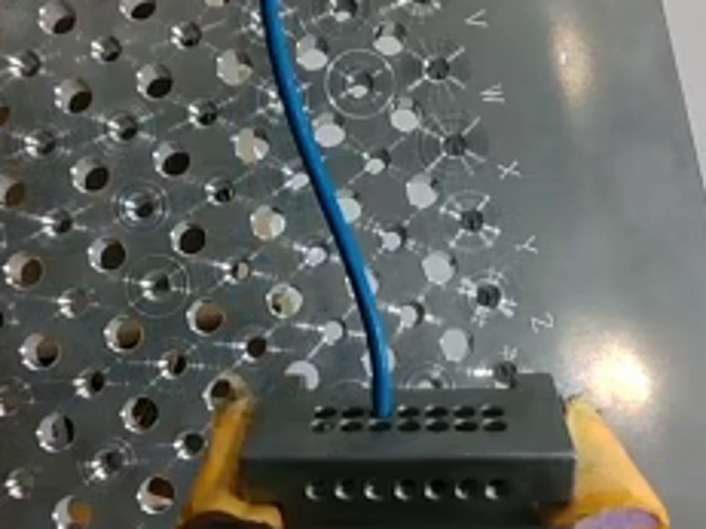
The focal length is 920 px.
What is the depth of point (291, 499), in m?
0.110
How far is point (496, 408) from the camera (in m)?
0.119
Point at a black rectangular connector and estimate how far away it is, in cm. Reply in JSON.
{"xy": [466, 460], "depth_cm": 10.9}
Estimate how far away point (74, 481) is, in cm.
22.2
